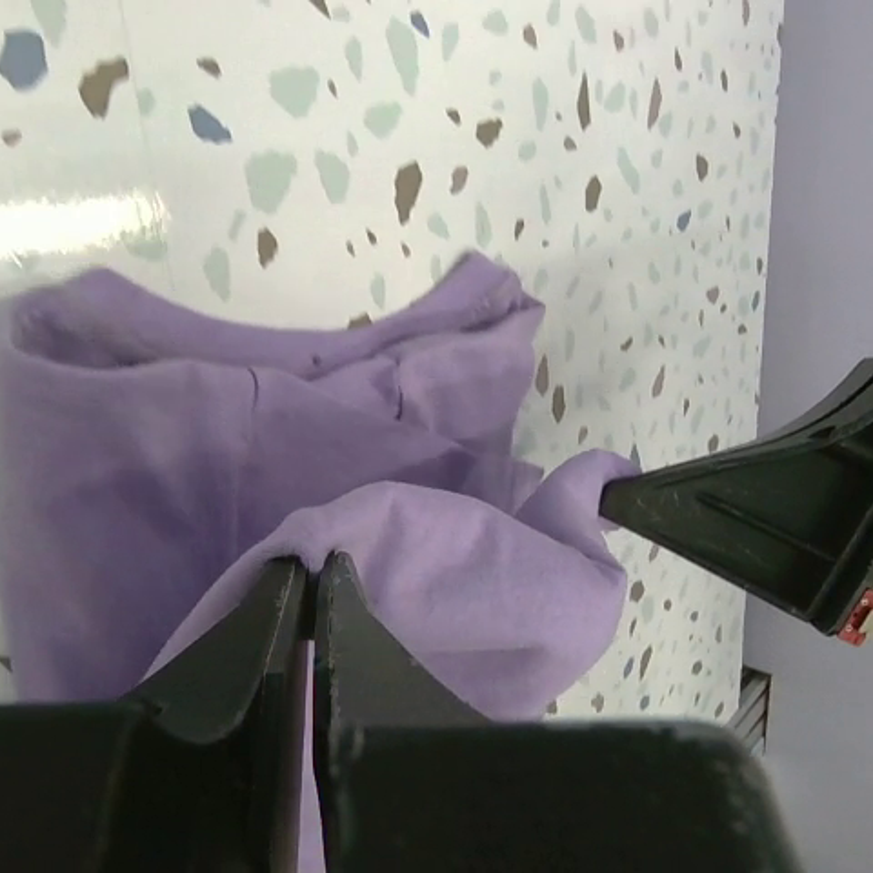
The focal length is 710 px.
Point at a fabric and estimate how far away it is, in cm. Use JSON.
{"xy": [186, 446], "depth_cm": 22.6}
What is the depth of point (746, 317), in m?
0.539
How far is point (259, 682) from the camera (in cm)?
7.9
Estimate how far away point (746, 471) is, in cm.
25.7
